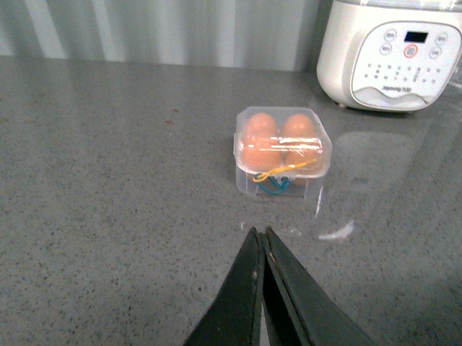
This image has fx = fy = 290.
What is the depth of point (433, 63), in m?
0.438
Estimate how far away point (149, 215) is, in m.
0.279
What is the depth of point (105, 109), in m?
0.484
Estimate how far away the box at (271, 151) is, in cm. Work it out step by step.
Physical size ≈ 10.3 cm
Opposite edges: (233, 150), (331, 153)
Size in pixels = √((331 − 233)² + (153 − 150)²) = 98 px
Distance = focal length × physical size ÷ size in pixels = 290 × 10.3 ÷ 98 = 30.5 cm
